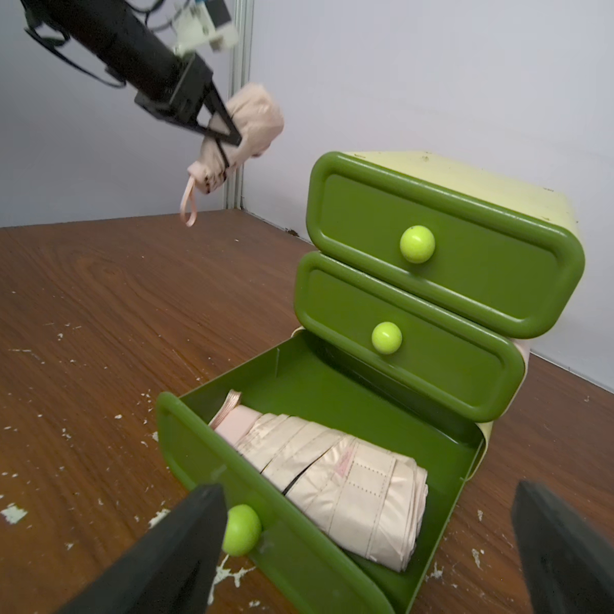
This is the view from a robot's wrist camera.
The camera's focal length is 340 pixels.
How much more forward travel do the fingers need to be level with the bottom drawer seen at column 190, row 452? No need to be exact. about 11 cm
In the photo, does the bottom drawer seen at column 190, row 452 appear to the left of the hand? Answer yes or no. yes
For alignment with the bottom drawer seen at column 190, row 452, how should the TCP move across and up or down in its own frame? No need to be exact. left 12 cm, down 10 cm
